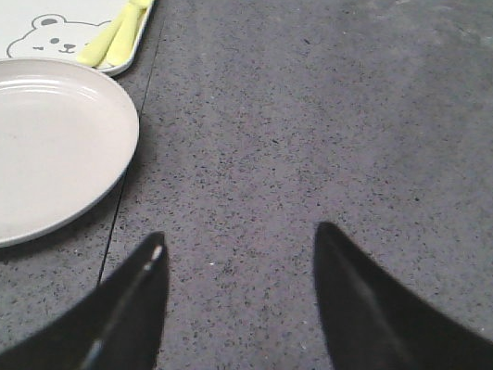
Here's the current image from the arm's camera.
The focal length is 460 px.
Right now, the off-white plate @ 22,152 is three hundred twelve millimetres from the gripper tips.
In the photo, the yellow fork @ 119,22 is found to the left of the gripper.
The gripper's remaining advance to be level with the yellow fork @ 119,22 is four hundred nineteen millimetres.
